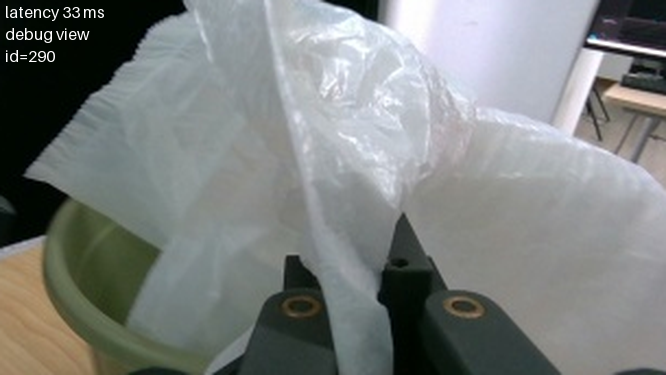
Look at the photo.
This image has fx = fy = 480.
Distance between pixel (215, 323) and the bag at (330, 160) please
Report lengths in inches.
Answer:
4.2 inches
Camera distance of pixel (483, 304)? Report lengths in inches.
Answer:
2.9 inches
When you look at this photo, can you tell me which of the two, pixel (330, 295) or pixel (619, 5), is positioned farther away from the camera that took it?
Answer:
pixel (619, 5)
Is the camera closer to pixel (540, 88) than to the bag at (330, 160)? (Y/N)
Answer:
N
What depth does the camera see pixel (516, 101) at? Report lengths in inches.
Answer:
68.7 inches
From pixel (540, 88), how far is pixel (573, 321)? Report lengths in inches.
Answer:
67.0 inches
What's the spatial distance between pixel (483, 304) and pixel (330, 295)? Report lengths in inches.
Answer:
0.9 inches
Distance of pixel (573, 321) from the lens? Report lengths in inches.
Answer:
6.7 inches
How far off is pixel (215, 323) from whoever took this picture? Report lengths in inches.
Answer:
6.5 inches
